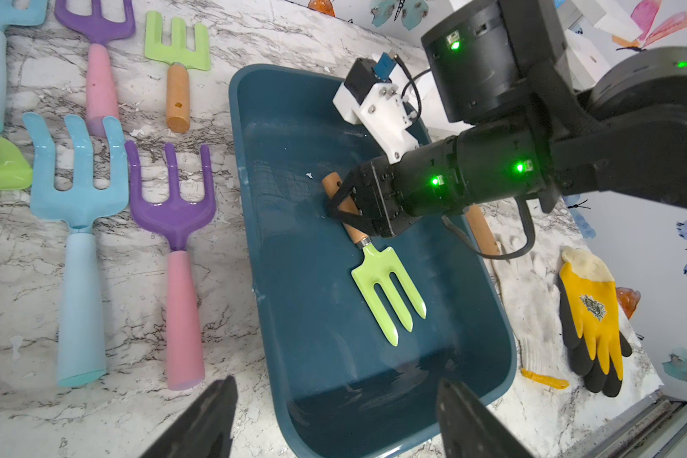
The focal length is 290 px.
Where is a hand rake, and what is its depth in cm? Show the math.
Location: (81, 204)
Opposite edges: (73, 115), (94, 379)
Span in pixels = sqrt((94 - 73)^2 + (379 - 115)^2) = 265 px
Actual span: about 20.7 cm
Distance = focal length * actual span / span in pixels = 290 * 20.7 / 265 = 22.7 cm
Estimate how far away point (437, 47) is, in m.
0.171
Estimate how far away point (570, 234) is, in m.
0.566
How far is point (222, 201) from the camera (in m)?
0.300
